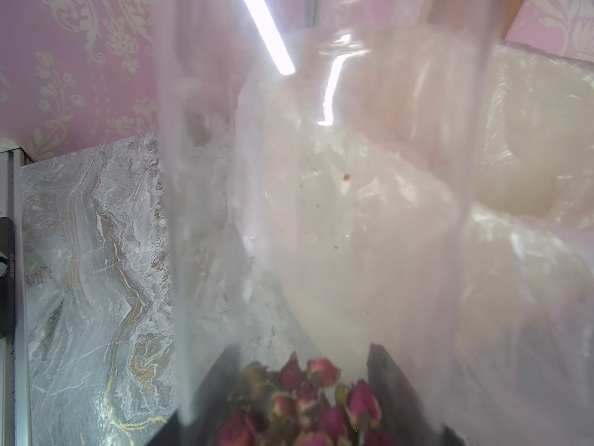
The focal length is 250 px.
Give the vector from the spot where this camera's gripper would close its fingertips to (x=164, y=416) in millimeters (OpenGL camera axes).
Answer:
(-134, -130, -158)

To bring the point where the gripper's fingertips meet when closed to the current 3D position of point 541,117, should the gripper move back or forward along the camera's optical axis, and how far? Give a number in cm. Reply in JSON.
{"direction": "forward", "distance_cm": 9.5}

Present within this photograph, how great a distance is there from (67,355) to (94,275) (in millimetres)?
97

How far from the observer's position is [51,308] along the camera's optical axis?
0.316 metres

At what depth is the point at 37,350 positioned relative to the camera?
28.6 cm

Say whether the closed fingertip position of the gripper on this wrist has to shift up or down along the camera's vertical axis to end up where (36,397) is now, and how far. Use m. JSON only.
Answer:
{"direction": "down", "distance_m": 0.116}

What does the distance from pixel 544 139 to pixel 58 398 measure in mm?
497

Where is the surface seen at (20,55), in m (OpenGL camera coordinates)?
(-0.490, 0.275, -0.445)

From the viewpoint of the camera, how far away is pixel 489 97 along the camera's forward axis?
20.9cm

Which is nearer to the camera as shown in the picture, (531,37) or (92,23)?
(531,37)

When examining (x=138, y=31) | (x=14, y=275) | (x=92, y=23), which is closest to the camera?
(x=14, y=275)

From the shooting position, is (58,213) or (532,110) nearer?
(532,110)

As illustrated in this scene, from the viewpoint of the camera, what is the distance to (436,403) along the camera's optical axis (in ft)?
0.854

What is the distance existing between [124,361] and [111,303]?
0.078m

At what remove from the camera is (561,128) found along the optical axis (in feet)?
0.600

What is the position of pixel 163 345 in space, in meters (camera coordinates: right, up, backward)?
(-0.154, -0.132, -0.295)

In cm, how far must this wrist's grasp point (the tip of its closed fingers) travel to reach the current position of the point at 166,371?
25.4

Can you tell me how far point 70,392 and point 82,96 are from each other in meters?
0.530

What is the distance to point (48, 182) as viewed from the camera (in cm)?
45.5

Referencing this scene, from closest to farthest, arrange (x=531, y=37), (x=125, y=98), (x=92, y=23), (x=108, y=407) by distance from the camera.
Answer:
(x=108, y=407)
(x=531, y=37)
(x=92, y=23)
(x=125, y=98)

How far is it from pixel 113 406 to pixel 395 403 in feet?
1.014

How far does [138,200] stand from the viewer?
43.9 centimetres

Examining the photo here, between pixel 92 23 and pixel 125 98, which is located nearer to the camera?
pixel 92 23

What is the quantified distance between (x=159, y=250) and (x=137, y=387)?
16.8 centimetres

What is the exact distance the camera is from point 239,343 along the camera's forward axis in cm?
21.4

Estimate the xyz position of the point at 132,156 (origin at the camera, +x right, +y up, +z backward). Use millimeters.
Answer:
(-337, 127, -515)

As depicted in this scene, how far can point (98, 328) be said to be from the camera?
0.994 ft
